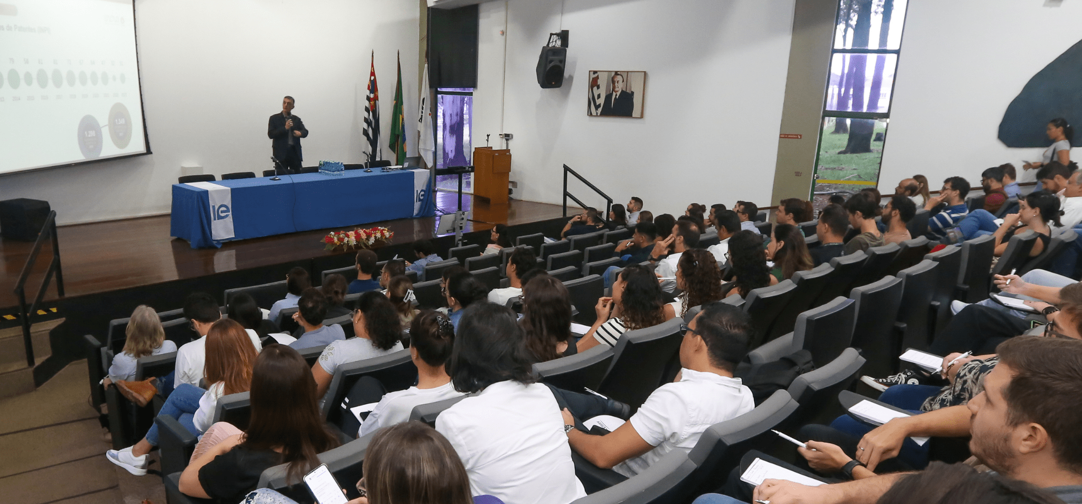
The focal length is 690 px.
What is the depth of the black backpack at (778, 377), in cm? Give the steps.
Edges: (749, 388), (810, 353)
Real size ≈ 28.0 cm
Size in pixels = √((810 - 749)² + (388 - 353)²) = 70 px
Depth = focal length × real size / size in pixels = 690 × 28.0 / 70 = 276.0 cm
